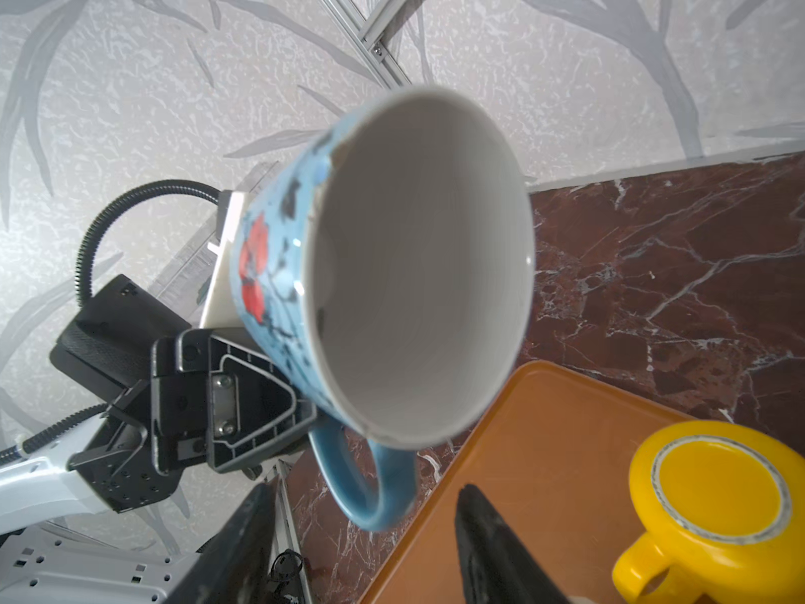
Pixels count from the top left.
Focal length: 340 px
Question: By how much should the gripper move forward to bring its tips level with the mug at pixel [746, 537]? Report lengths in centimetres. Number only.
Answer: 3.4

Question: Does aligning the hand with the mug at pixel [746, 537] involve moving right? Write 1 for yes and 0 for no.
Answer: 1

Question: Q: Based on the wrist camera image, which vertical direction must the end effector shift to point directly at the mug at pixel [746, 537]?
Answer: down

